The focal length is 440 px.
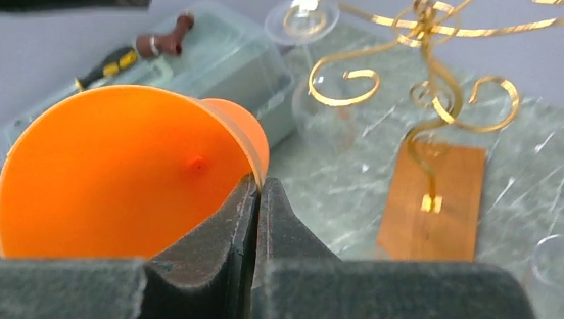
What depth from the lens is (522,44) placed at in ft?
2.182

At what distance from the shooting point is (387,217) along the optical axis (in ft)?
2.026

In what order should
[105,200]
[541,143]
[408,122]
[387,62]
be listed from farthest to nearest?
[387,62] > [408,122] > [541,143] > [105,200]

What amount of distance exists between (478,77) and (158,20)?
0.558m

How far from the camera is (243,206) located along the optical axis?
113mm

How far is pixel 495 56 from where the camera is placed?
2.355 ft

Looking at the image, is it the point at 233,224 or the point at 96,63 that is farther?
the point at 96,63

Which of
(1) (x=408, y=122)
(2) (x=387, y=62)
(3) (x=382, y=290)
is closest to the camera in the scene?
(3) (x=382, y=290)

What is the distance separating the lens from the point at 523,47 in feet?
2.193

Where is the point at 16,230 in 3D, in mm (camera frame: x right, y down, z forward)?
(-81, 22, 136)

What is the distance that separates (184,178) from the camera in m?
0.167

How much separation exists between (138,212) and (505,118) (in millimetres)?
674

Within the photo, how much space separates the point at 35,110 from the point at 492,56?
0.715 m

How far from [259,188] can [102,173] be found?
60mm

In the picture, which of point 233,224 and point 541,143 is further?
point 541,143

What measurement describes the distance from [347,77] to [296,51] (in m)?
0.197

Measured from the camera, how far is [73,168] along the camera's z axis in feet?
0.478

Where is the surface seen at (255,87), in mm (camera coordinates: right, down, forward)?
(-39, -108, 657)

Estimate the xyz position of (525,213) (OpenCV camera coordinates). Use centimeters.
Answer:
(32.3, 7.1, 59.5)

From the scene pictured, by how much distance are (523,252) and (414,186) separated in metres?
0.156

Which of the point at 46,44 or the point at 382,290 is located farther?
the point at 46,44

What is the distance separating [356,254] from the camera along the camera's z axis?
61.6 cm

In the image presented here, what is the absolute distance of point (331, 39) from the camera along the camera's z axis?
91.8cm
